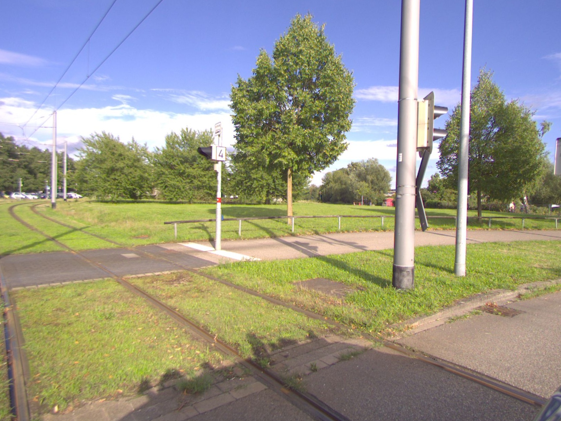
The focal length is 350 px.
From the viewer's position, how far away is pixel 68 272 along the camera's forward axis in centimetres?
703

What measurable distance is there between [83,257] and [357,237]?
8.78 meters

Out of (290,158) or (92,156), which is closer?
(290,158)

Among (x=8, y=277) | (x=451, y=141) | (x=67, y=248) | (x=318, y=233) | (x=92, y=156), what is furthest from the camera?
(x=92, y=156)

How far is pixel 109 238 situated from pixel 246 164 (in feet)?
23.2

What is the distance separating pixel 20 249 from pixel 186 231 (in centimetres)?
541

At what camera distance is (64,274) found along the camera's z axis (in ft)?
22.3

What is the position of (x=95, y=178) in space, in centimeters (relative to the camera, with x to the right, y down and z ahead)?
(-2148, -356, 4182)

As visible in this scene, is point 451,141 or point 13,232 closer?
point 13,232

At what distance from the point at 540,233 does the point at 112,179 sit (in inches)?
1638

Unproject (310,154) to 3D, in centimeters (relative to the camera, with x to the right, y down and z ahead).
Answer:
(148, -268, 1756)

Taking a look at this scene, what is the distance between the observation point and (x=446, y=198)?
74.2m

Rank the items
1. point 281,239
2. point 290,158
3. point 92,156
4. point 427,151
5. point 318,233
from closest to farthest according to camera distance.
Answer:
1. point 427,151
2. point 281,239
3. point 318,233
4. point 290,158
5. point 92,156

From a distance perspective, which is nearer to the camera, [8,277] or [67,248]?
[8,277]

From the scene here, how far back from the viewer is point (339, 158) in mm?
15796

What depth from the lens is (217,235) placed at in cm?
1295

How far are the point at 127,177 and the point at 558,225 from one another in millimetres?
43620

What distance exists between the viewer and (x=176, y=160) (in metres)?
41.7

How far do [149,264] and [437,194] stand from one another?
7308 centimetres

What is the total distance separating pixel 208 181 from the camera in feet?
141

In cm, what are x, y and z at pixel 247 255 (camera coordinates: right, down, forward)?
(-85, 112, 928)

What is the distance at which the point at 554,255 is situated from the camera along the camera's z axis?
9.47 m

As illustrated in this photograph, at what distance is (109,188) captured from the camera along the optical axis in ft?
141
